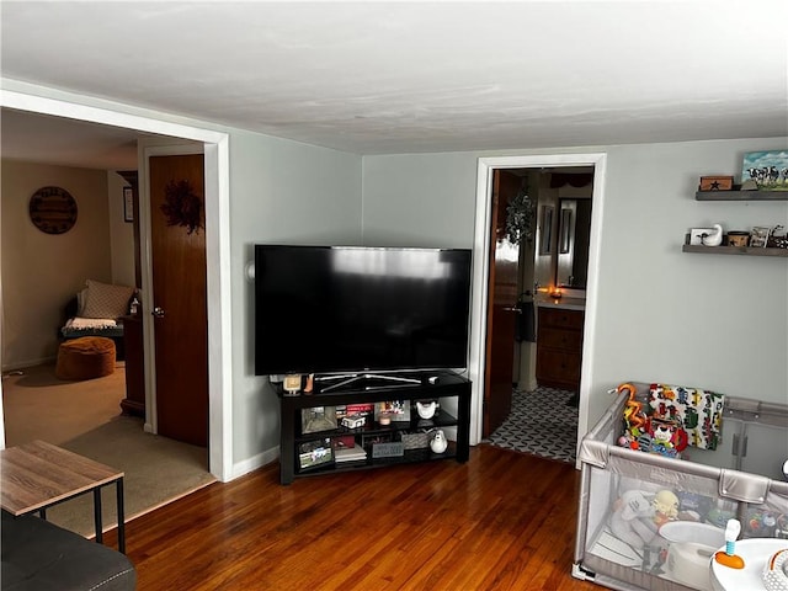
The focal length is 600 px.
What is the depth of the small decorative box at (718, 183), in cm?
345.3
